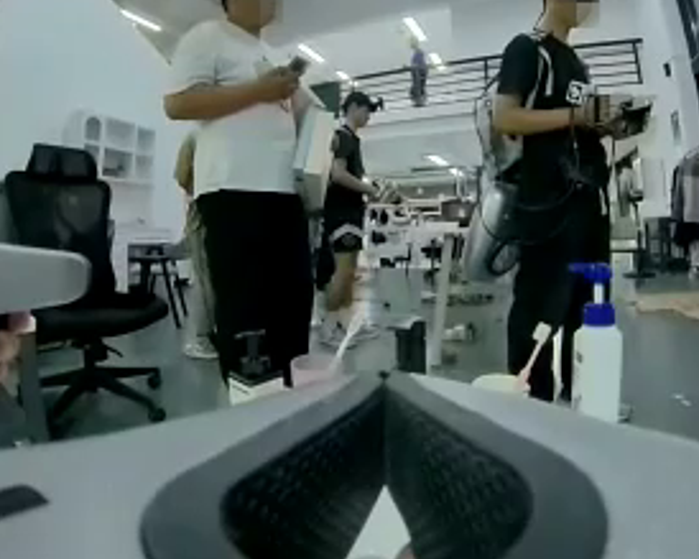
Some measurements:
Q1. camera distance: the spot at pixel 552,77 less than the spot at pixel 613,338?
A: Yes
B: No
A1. B

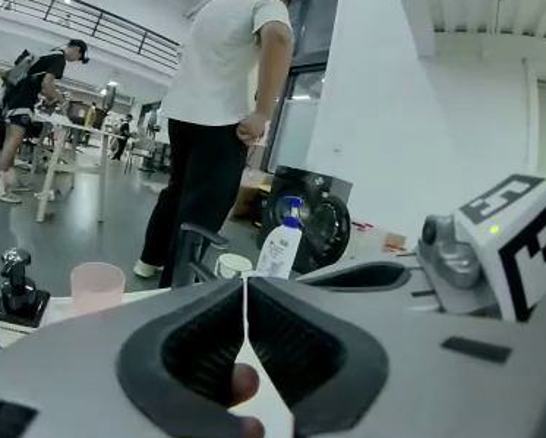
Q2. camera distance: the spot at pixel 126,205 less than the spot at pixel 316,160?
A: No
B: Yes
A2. B

